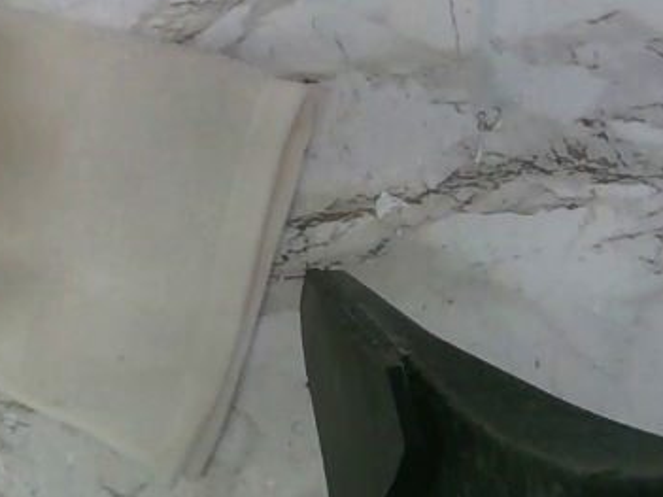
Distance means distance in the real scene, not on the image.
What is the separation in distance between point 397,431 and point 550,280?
0.186 m

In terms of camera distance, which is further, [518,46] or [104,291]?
[104,291]

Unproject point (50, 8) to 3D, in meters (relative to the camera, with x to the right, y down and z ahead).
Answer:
(-0.118, -0.101, 0.325)

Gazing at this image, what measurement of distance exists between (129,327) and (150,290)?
0.017 m

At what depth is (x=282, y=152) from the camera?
0.970 feet

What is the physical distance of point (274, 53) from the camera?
29.7 cm

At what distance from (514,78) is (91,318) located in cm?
17.9

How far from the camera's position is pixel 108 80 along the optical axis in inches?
12.45

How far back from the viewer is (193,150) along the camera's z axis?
0.306 m

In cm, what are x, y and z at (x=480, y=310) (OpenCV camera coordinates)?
(4.6, 1.9, 27.7)

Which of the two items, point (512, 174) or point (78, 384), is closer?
point (512, 174)

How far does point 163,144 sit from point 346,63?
3.01 inches

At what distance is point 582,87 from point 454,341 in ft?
0.292

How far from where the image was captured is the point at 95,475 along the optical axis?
316 mm

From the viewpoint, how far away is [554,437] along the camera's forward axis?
0.079 metres

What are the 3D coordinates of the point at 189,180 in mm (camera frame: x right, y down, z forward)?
(-54, -26, 306)

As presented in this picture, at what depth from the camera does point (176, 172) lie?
30.7 centimetres

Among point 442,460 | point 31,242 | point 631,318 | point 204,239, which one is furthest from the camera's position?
point 31,242

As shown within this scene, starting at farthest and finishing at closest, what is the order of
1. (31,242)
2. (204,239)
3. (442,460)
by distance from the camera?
(31,242) > (204,239) > (442,460)

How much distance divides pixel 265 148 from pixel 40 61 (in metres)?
0.110

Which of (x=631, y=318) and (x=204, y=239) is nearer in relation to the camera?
(x=631, y=318)

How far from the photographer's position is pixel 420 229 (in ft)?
0.927

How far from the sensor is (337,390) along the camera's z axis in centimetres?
12.7
